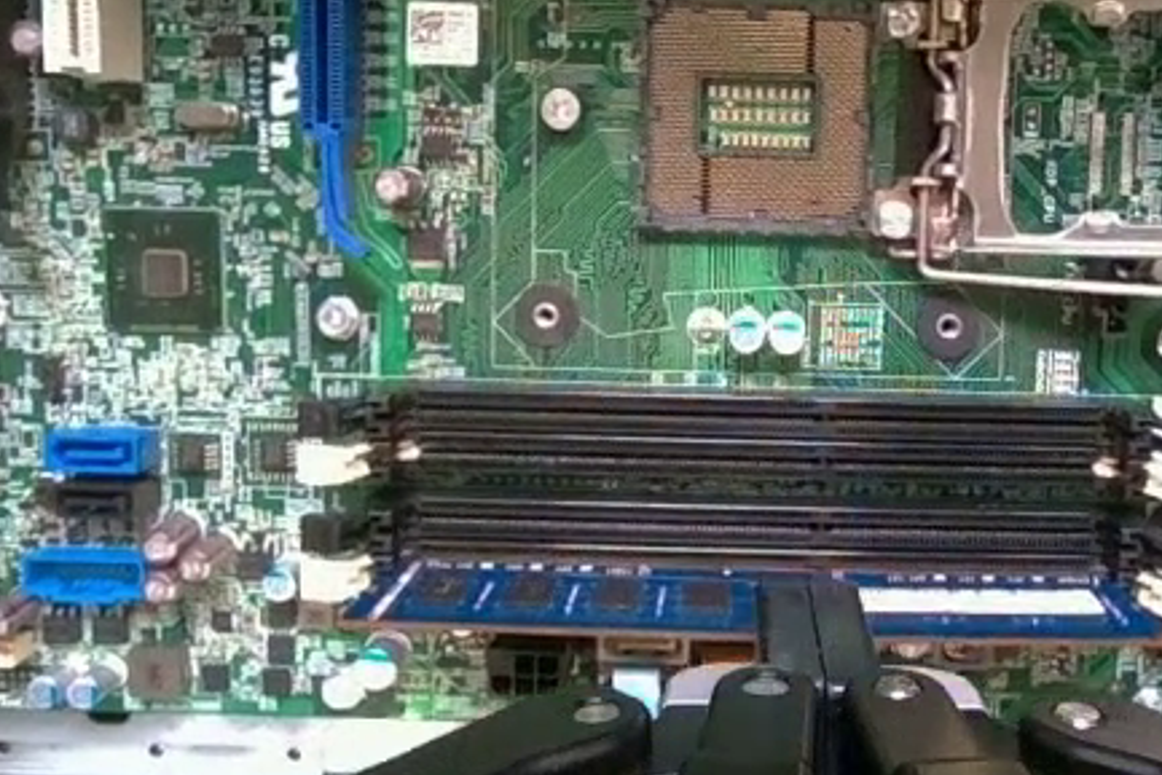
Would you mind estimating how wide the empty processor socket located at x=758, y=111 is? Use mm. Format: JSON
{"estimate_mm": 39}
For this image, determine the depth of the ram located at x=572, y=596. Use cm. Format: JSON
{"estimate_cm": 18}
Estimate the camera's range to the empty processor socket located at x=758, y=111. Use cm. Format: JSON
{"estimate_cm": 19}
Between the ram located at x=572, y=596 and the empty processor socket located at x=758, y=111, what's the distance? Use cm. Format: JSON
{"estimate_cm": 9}
